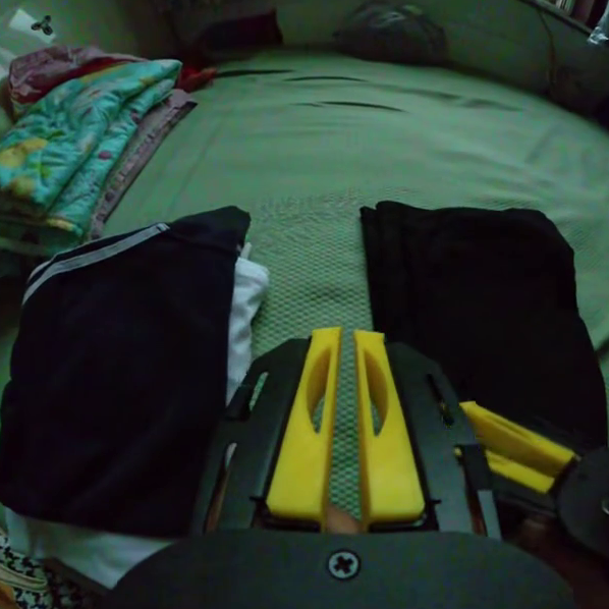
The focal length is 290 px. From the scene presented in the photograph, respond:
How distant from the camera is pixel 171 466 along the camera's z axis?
191mm

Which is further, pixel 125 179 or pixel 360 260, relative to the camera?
pixel 125 179

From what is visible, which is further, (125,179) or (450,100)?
(450,100)

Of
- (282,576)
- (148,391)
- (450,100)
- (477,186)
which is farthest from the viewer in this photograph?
(450,100)

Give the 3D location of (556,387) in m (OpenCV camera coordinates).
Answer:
(0.259, 0.077, 0.211)

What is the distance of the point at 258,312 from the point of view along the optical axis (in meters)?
0.279

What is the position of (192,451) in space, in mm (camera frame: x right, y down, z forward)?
(-91, 110, 198)

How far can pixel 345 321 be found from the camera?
0.267 m

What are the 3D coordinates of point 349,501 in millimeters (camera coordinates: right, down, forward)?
(32, 154, 188)

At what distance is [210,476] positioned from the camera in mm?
66

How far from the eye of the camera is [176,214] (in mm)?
387

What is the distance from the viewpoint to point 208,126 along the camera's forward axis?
0.532 m

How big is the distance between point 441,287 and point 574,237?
0.945ft

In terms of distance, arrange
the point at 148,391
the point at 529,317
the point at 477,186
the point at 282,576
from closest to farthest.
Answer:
1. the point at 282,576
2. the point at 148,391
3. the point at 529,317
4. the point at 477,186

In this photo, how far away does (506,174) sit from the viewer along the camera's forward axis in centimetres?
39.6

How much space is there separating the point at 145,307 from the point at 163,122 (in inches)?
19.95

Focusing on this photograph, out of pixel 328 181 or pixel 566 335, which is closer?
pixel 566 335

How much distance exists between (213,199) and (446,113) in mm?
543

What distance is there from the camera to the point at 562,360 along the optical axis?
224 mm

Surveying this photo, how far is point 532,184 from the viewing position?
0.383m

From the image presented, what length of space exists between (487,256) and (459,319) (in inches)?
3.80

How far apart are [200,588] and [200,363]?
0.621 feet

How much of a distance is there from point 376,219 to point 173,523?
35.9 cm
